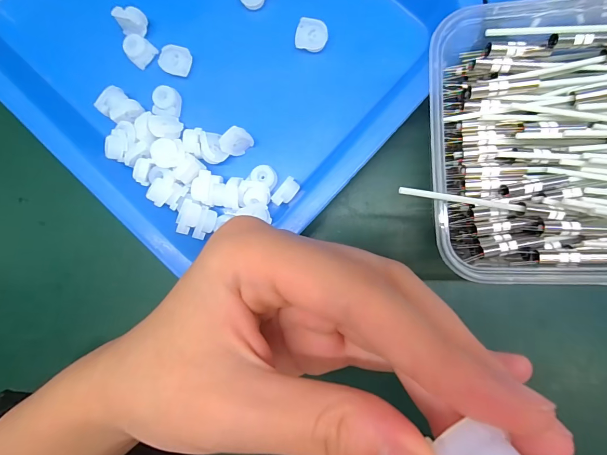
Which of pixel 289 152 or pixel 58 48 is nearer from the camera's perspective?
pixel 289 152

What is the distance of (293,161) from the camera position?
205 millimetres

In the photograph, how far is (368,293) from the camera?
7.7 cm

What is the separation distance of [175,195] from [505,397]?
18.0 centimetres

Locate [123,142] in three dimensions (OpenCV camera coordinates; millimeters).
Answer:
(-109, -51, 202)

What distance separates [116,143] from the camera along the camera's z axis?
7.96 inches

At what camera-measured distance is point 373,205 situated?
0.200 m

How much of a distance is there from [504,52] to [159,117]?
0.187 meters

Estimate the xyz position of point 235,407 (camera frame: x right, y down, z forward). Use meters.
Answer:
(-0.017, 0.046, 0.085)

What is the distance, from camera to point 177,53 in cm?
20.7

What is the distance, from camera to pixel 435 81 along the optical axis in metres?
0.140

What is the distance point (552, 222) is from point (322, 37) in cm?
15.7

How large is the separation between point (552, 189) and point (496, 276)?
52mm

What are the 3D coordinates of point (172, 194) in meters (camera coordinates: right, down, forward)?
(-0.076, -0.019, 0.194)

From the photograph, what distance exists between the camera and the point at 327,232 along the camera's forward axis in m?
0.202

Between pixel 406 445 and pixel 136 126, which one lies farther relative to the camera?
pixel 136 126

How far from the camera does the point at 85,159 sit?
19.6 centimetres

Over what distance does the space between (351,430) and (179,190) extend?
161mm

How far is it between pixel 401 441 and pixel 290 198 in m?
0.140

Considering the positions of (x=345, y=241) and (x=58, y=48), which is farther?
(x=58, y=48)

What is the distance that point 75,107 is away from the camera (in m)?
0.218

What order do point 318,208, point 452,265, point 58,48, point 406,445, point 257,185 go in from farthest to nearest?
point 58,48, point 257,185, point 318,208, point 452,265, point 406,445

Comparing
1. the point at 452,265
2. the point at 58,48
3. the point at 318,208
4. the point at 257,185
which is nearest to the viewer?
the point at 452,265
